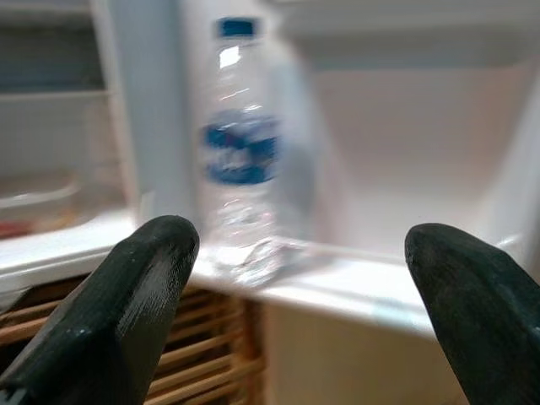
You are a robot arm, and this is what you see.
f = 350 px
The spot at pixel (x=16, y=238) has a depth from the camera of 47.4 cm.
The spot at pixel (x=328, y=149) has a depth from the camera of 32.2 cm.
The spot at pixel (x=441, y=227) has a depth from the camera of 9.1 cm.
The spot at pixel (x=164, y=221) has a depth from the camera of 8.8 cm.
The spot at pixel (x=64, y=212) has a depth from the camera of 49.3 cm.
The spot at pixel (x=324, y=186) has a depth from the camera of 33.8 cm.
